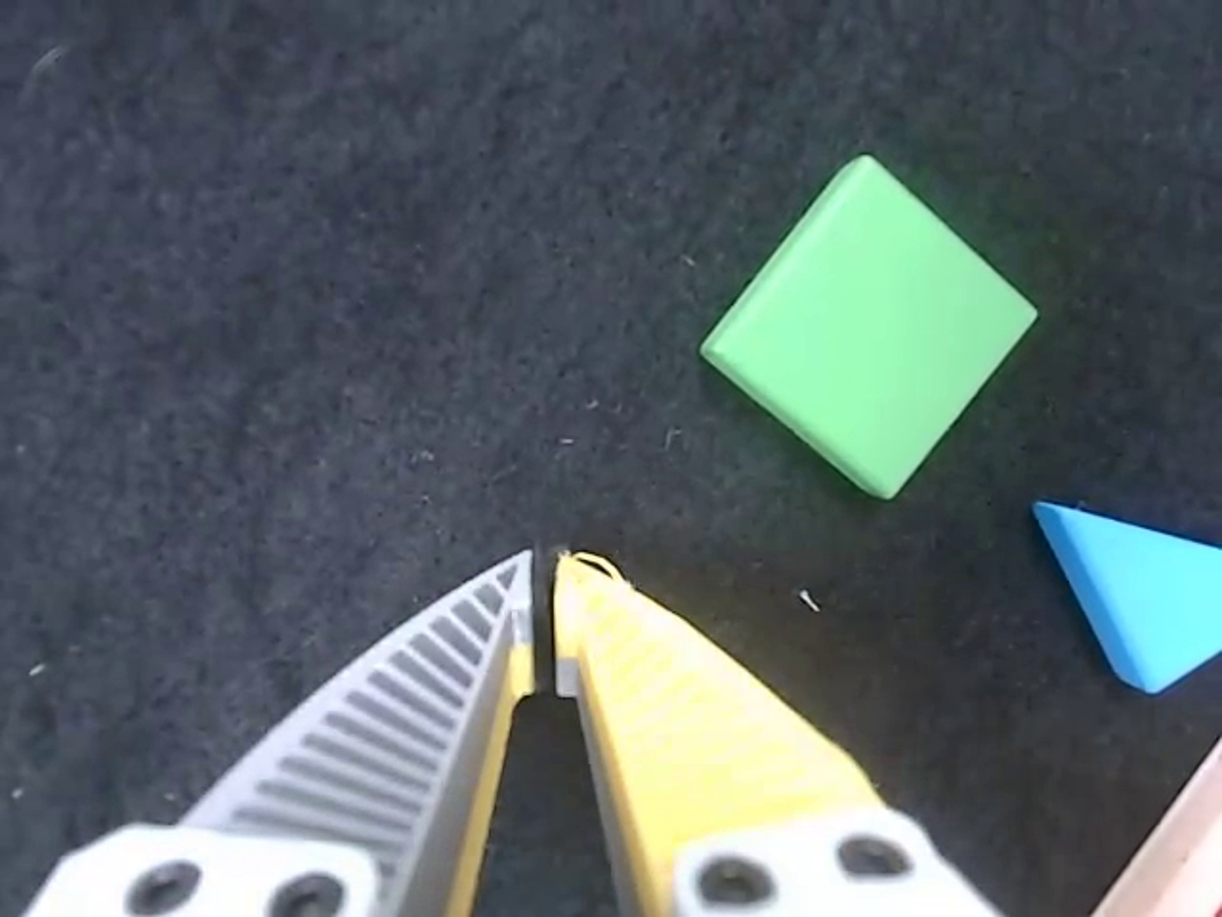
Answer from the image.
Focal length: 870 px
Input: Looking at the picture, what's the actual width of the green square? Roughly is fine. Say it as you would aloud.
Output: Three centimetres.
Input: What's the depth to the light blue triangle? Roughly is fine. Say it as you would aloud.
Output: Thirteen centimetres.
Input: depth of the green square
Roughly is fine. Say it as you would aloud.
Output: Twelve centimetres.
